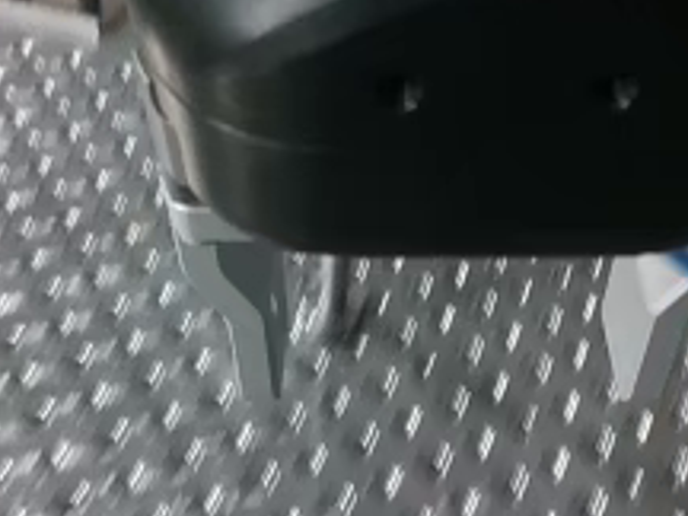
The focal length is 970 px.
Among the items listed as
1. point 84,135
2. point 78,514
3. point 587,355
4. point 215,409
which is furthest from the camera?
point 84,135

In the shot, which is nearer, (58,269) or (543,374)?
(543,374)

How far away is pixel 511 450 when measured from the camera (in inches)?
9.84

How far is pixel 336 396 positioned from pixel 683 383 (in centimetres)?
9.9

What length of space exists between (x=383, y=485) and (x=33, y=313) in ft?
0.367

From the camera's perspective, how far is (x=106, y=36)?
1.258 ft

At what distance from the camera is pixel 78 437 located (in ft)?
0.808

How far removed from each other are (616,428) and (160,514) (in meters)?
0.122

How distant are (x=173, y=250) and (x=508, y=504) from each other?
12.9 cm

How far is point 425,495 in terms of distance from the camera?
0.239 m

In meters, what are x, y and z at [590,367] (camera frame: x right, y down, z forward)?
(0.071, 0.031, 0.273)

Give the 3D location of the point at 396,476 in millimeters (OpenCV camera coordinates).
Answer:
(13, 56, 242)

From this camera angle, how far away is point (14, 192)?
1.029ft

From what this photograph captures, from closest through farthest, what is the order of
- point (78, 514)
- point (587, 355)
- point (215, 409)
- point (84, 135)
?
point (78, 514)
point (215, 409)
point (587, 355)
point (84, 135)

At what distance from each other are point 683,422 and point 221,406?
4.95 inches

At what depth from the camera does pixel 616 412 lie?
0.261 metres

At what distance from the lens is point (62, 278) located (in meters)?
0.287

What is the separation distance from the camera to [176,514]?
0.231 metres

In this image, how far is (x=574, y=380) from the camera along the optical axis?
0.269 metres

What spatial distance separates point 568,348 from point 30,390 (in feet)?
0.489

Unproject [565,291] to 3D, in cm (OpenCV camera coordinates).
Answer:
(6.8, 1.0, 29.4)

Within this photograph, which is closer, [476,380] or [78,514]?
[78,514]

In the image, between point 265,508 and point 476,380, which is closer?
point 265,508
